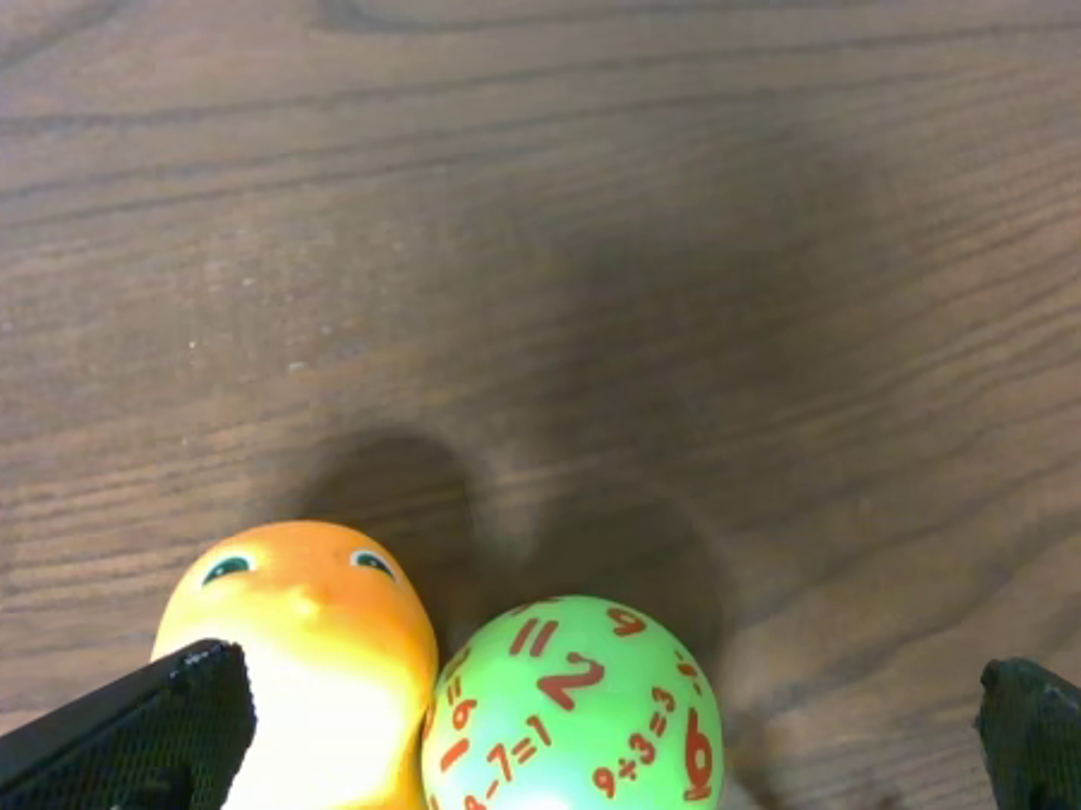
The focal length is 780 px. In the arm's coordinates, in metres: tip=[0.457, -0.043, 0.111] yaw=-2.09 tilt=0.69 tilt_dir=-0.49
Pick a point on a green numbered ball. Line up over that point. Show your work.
Green numbered ball: pixel (571, 756)
Where the gripper would land: (616, 685)
Error right in the image ≈ -0.008 m
Error up in the image ≈ -0.013 m
Image right, in the arm's axes = (cos(yaw), sin(yaw)) = (cos(-2.09), sin(-2.09)) = (-0.496, -0.868)
Image up, in the arm's axes = (-sin(yaw), cos(yaw)) = (0.868, -0.496)
Move = error right * image right + error up * image up = -0.008 * (-0.496, -0.868) + (-0.013) * (0.868, -0.496) = (-0.007, 0.013) m
New position = tip + move = (0.457, -0.043) + (-0.007, 0.013) = (0.450, -0.030) m
Length of the move = sqrt((-0.007)^2 + 0.013^2) = 0.015 m
Lined up before moving (within 0.02 m)? 0.015 < 0.02, so yes
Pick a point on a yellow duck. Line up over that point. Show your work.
Yellow duck: pixel (298, 590)
Where the gripper would land: (616, 685)
Error right in the image ≈ -0.064 m
Error up in the image ≈ 0.017 m
Image right, in the arm's axes = (cos(yaw), sin(yaw)) = (cos(-2.09), sin(-2.09)) = (-0.496, -0.868)
Image up, in the arm's axes = (-sin(yaw), cos(yaw)) = (0.868, -0.496)
Move = error right * image right + error up * image up = -0.064 * (-0.496, -0.868) + 0.017 * (0.868, -0.496) = (0.046, 0.047) m
New position = tip + move = (0.457, -0.043) + (0.046, 0.047) = (0.503, 0.004) m
Length of the move = sqrt(0.046^2 + 0.047^2) = 0.066 m
Lined up before moving (within 0.02 m)? 0.066 >= 0.02, so no
